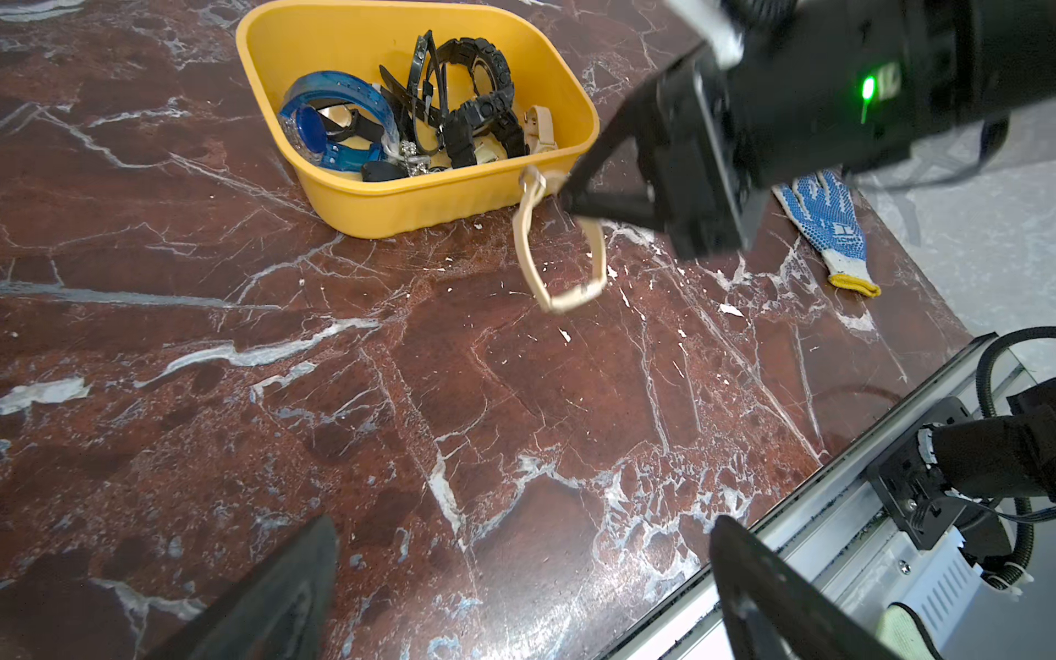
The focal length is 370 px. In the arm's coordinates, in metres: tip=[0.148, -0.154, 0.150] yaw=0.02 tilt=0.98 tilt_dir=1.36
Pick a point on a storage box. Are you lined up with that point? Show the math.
Storage box: pixel (295, 37)
Where the gripper would land, going straight down: (446, 532)
Error right in the image ≈ -0.145 m
Error up in the image ≈ 0.299 m
Image right, in the arm's axes = (cos(yaw), sin(yaw)) = (cos(0.02), sin(0.02)) = (1.000, 0.020)
Image up, in the arm's axes = (-sin(yaw), cos(yaw)) = (-0.020, 1.000)
Move = error right × image right + error up × image up = -0.145 × (1.000, 0.020) + 0.299 × (-0.020, 1.000) = (-0.151, 0.296) m
Goal = tip + move = (0.148, -0.154) + (-0.151, 0.296) = (-0.003, 0.142) m
Distance to move = √((-0.151)² + 0.296²) = 0.332 m
Lined up (within 0.02 m)? 0.332 ≥ 0.02, so no
